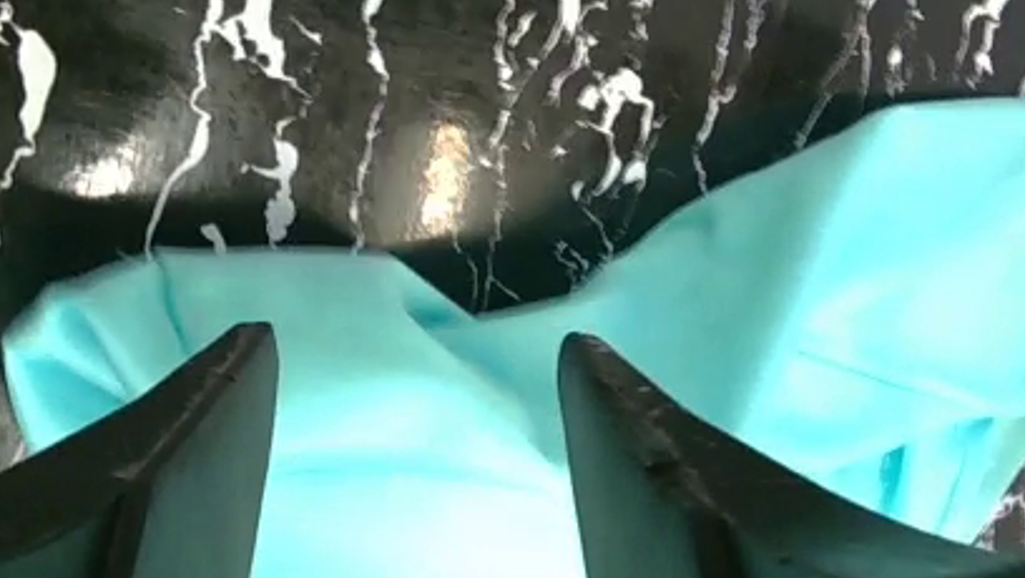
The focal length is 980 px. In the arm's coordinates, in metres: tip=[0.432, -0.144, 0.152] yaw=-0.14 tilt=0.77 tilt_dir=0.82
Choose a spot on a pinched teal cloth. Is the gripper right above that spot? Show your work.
Pinched teal cloth: pixel (888, 307)
Where the gripper would land: (180, 188)
Offset right in the image ≈ 0.264 m
Offset up in the image ≈ -0.067 m
Image right, in the arm's axes = (cos(yaw), sin(yaw)) = (cos(-0.14), sin(-0.14)) = (0.990, -0.140)
Image up, in the arm's axes = (-sin(yaw), cos(yaw)) = (0.140, 0.990)
Move = offset right × image right + offset up × image up = 0.264 × (0.990, -0.140) + (-0.067) × (0.140, 0.990) = (0.252, -0.103) m
Target = tip + move = (0.432, -0.144) + (0.252, -0.103) = (0.684, -0.247) m
Length of the move = √(0.252² + (-0.103)²) = 0.272 m
Lined up (within 0.02 m)? 0.272 ≥ 0.02, so no
